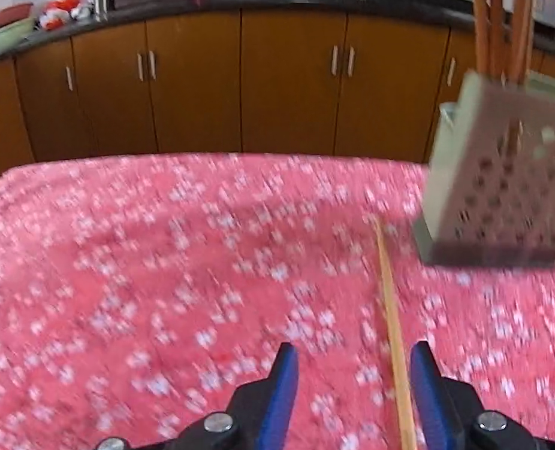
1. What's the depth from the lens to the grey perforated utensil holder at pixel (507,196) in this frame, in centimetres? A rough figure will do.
21 cm
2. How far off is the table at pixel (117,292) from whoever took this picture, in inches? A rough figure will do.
9 in
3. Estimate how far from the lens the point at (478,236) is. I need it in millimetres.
239 mm
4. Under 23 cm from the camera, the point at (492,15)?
Yes
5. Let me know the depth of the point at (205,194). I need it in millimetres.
332 mm
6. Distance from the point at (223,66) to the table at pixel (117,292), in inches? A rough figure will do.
50 in
